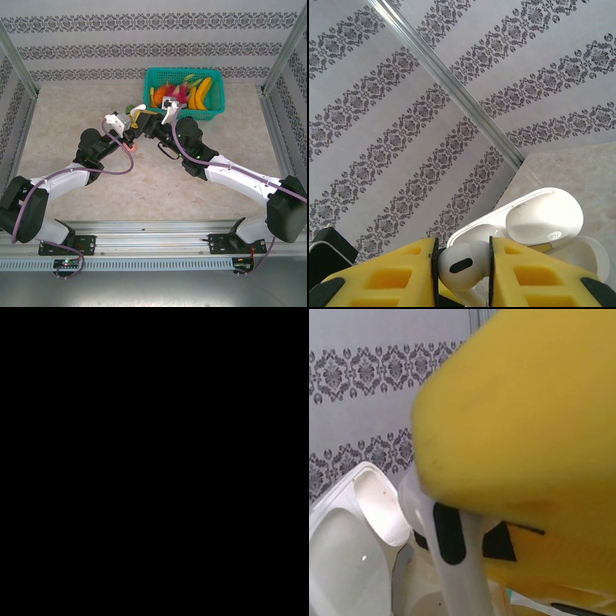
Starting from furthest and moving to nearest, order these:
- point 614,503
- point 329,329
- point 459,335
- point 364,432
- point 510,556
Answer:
1. point 459,335
2. point 364,432
3. point 329,329
4. point 510,556
5. point 614,503

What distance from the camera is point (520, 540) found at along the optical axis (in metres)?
0.067

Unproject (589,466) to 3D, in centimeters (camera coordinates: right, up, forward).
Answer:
(1.1, 0.0, 3.4)

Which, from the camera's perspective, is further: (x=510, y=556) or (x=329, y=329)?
(x=329, y=329)

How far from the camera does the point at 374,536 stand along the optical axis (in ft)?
0.251

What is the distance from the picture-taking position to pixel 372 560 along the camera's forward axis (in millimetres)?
70

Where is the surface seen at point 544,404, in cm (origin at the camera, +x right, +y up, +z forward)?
(0.8, 0.5, 3.8)

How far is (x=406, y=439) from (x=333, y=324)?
215 millimetres

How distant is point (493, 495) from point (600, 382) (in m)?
0.014

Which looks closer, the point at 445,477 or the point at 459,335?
the point at 445,477

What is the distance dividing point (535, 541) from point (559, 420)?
0.115 ft

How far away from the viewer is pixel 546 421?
0.037 m

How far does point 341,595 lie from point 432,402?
0.028 metres

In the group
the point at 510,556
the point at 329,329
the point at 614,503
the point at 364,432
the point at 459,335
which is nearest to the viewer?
the point at 614,503

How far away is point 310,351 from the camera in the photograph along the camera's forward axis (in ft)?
1.766

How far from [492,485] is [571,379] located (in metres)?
0.012

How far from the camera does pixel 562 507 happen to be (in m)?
0.039

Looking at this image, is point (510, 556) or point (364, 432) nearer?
point (510, 556)

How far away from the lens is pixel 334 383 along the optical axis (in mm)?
571

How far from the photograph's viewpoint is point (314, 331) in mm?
540

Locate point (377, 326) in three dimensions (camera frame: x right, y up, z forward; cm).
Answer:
(-13.0, 20.6, 62.1)

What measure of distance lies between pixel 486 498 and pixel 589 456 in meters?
0.012

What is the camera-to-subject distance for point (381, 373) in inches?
25.02
